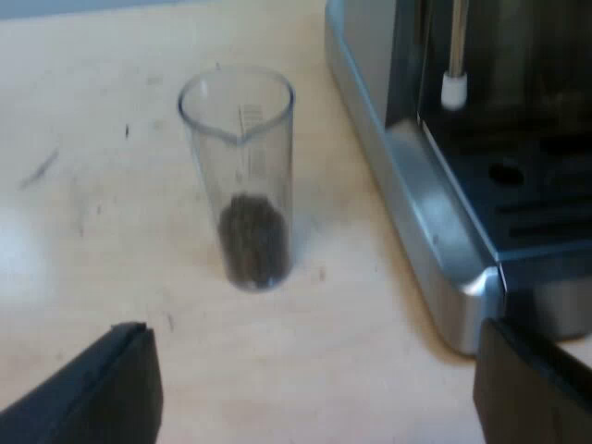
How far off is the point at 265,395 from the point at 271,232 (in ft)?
0.27

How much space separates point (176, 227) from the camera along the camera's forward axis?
35.4 centimetres

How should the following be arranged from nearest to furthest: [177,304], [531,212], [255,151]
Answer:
1. [255,151]
2. [531,212]
3. [177,304]

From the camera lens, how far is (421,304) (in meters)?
0.31

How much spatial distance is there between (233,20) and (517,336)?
0.49m

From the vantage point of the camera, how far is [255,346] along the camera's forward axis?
0.964 ft

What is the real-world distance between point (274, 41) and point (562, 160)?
0.30 meters

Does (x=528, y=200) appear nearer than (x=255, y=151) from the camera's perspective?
No

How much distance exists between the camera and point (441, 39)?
0.29m

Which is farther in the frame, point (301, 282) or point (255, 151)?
point (301, 282)

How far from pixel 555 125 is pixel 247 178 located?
0.19m

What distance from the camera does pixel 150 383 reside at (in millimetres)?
113

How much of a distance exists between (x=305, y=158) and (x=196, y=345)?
16.1 centimetres

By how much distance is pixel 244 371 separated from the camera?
284 millimetres

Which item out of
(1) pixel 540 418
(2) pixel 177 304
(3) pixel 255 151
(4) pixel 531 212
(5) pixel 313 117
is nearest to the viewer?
(1) pixel 540 418

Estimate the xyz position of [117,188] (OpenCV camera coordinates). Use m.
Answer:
(-0.125, -0.032, 0.380)

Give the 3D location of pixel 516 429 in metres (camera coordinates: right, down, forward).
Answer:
(0.039, 0.035, 0.102)

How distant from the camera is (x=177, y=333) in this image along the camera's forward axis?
301 millimetres

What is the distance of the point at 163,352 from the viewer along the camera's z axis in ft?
0.96

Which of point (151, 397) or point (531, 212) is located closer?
point (151, 397)

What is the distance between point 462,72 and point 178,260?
0.19 meters

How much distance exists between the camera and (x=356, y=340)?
0.967 ft

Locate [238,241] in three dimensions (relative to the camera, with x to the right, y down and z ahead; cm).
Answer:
(-3.4, 0.3, 28.9)
